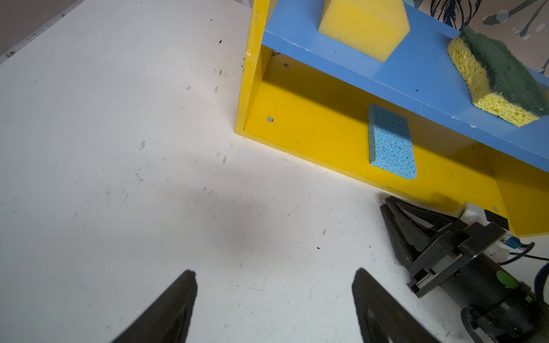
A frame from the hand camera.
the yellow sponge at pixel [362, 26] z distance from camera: 7 inches
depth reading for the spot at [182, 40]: 13 inches
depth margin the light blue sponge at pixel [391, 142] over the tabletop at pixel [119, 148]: 4 inches
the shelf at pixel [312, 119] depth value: 12 inches
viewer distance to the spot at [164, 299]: 3 inches
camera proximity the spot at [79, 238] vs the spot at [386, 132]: The spot at [79, 238]
